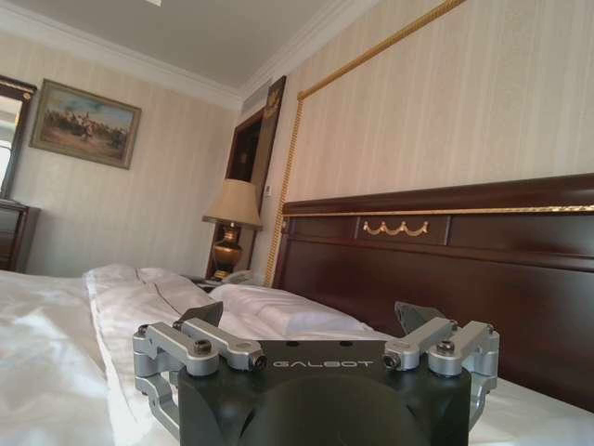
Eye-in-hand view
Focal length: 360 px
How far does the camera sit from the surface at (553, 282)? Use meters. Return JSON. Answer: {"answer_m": 0.903}
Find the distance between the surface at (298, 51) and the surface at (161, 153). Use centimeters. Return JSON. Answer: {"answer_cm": 171.0}
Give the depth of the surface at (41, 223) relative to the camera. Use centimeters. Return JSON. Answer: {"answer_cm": 317.8}
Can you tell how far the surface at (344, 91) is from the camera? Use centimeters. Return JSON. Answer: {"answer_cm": 205.3}
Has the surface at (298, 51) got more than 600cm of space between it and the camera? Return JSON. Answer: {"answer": false}
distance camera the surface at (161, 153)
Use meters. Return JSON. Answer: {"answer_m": 3.629}
